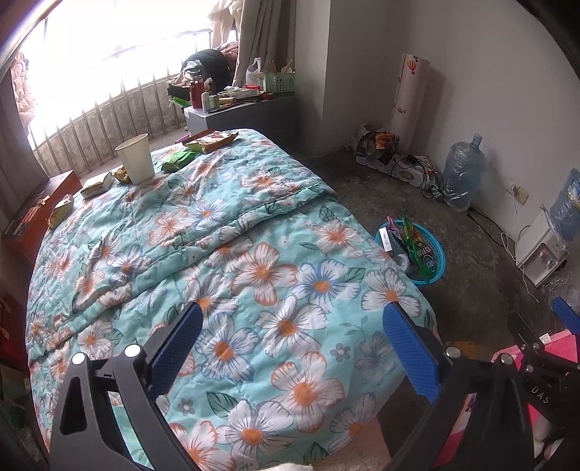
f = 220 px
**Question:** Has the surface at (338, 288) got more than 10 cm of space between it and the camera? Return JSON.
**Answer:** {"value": true}

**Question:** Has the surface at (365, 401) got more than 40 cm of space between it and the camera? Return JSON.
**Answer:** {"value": false}

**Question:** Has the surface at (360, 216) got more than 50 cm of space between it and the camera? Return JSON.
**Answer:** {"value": true}

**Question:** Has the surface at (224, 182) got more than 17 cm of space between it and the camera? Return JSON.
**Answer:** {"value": true}

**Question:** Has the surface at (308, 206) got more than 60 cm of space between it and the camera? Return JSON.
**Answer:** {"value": false}

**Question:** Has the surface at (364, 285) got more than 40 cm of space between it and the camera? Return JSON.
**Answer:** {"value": false}

